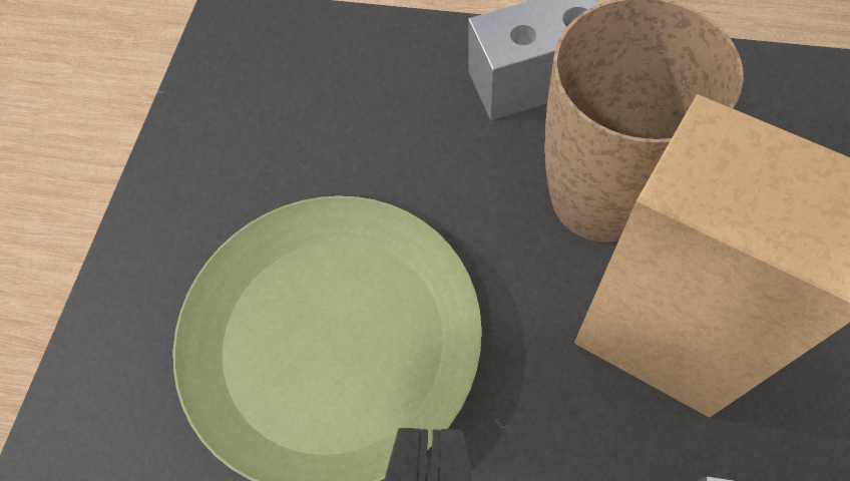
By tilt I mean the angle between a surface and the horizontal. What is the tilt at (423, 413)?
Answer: 37°.
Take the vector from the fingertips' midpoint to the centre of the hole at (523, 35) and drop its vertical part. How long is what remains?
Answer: 9.6 inches.
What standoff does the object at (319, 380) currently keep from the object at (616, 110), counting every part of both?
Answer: 2.3 inches.
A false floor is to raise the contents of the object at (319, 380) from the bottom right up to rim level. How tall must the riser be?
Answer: 0.6 inches.
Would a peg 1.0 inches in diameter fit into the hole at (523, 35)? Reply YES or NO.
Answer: NO.
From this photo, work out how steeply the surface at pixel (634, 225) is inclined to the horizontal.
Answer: 90°.
